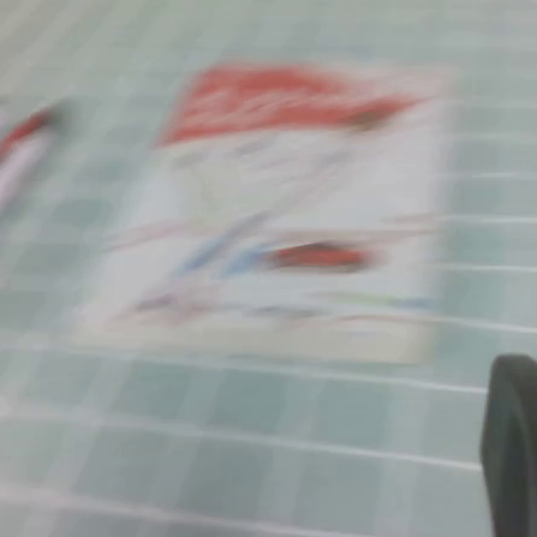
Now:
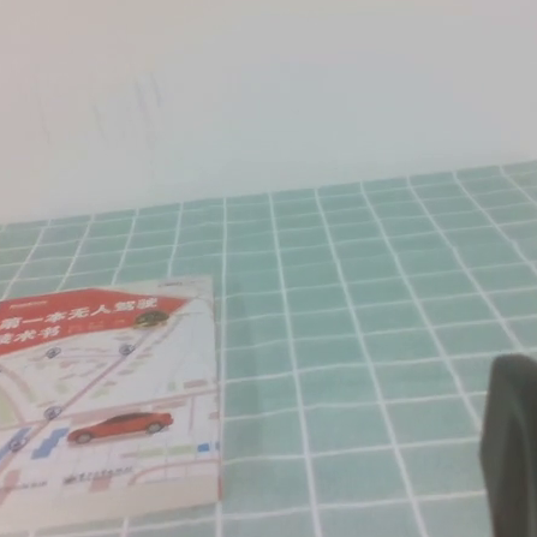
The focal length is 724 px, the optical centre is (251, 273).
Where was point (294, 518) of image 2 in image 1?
hidden
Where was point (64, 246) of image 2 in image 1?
[268, 2]
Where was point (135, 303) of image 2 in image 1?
[348, 97]
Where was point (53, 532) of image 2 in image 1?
[245, 357]
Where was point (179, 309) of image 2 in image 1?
[399, 114]
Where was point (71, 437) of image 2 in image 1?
[270, 257]
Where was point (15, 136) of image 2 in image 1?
out of view
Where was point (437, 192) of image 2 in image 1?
out of view
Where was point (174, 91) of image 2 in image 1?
out of view
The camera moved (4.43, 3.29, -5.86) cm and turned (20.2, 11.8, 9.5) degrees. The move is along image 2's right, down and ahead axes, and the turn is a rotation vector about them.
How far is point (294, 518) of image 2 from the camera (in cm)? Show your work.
In image 1: hidden, so can't triangulate
Estimated depth: about 35.2 cm
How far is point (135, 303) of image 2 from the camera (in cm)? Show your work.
In image 1: (348, 97)
Lens distortion: small
Corrected for the turn = (348, 97) rotated by (-20.2, -11.8, -9.5) degrees = (188, 355)
Disparity in x = 188 - 135 = 53 px
Pixels from centre = 188 - 251 = -63 px
Depth = (focal length * move right - pixels from centre * move ahead) / disparity = (724 * 4.43 - (-63) * (-5.86)) / 53 = (3207.32 - 369.18) / 53 = 2838.14 / 53 = 53.5 cm
